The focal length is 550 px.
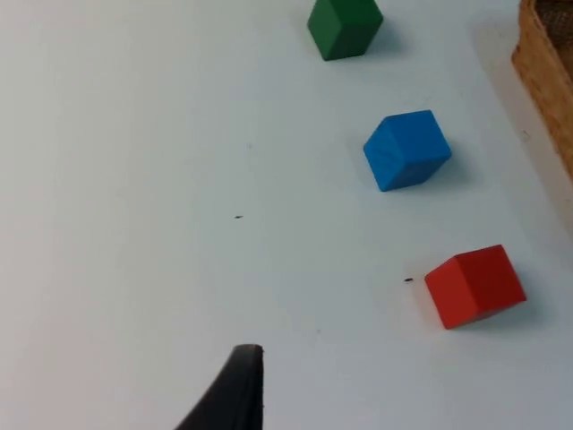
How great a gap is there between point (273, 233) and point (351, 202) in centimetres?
8.3

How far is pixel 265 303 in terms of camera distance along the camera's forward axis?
0.436 metres

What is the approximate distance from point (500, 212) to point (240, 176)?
0.260m

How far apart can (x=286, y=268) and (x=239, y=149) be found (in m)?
0.119

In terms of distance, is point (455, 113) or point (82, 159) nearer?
point (82, 159)

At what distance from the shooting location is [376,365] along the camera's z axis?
0.439 m

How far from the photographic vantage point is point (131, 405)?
379mm

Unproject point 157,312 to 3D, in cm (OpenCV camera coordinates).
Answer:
(-9.9, 6.5, 41.1)

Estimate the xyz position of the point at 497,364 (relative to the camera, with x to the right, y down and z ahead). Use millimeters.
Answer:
(176, 118, 469)

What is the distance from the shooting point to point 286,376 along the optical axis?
416mm

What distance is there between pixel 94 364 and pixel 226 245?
133 mm

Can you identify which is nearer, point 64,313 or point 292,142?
point 64,313

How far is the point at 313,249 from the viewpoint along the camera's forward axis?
18.47 inches

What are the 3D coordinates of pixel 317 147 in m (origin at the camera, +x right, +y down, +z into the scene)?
(0.026, -0.073, 0.518)

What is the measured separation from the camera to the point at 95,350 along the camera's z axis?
388mm

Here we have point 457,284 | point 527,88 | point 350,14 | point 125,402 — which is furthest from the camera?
point 527,88

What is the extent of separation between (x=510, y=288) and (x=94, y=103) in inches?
14.93

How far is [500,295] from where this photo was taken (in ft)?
1.435

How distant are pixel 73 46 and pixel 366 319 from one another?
1.156ft

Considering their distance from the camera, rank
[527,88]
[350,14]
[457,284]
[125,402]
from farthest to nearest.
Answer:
[527,88], [350,14], [457,284], [125,402]

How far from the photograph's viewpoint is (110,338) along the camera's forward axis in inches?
15.52

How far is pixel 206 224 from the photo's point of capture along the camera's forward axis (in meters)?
0.453

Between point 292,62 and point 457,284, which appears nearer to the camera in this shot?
point 457,284
